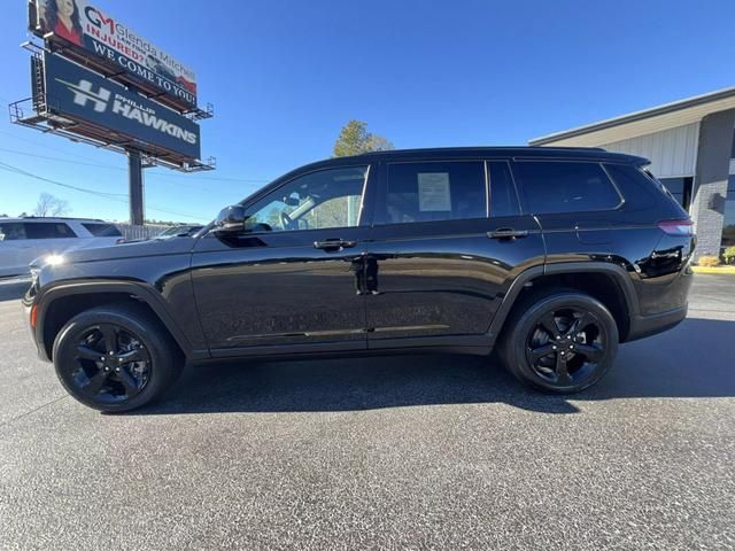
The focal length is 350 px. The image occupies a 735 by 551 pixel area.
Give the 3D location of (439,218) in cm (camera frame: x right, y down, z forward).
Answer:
(56, -45, 277)

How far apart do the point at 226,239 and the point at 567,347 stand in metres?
2.81

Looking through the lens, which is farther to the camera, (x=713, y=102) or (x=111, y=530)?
(x=713, y=102)

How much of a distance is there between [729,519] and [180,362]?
11.3 feet

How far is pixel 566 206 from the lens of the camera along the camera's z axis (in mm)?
2863

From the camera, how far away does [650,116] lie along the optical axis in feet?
36.2

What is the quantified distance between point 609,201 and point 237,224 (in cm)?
295

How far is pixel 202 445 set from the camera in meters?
2.28

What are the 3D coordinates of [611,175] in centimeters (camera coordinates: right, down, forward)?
(204, -84, 294)

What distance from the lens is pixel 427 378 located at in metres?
3.22

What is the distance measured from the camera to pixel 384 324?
2.74m

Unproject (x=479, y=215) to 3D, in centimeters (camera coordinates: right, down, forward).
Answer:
(89, -48, 279)

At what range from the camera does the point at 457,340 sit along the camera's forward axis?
9.22 feet

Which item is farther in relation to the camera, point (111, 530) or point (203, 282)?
point (203, 282)

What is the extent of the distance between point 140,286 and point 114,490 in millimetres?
1334

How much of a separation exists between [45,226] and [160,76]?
16.9 meters

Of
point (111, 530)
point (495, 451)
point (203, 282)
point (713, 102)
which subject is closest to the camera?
point (111, 530)

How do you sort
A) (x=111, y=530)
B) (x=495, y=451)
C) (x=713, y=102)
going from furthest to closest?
(x=713, y=102) → (x=495, y=451) → (x=111, y=530)

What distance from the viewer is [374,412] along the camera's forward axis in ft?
8.71

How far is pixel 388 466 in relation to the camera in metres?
2.04

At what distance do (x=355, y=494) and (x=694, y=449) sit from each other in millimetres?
2076

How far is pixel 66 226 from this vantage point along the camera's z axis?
10016mm

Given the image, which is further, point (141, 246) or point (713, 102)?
point (713, 102)
